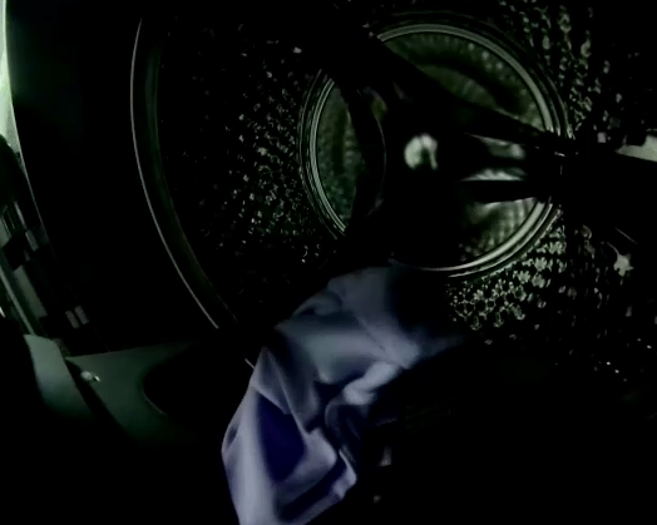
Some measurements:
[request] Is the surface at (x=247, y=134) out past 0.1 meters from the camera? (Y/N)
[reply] Y
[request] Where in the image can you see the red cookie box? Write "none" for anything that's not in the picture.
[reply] none
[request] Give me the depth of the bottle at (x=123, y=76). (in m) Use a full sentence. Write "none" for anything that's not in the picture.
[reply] none
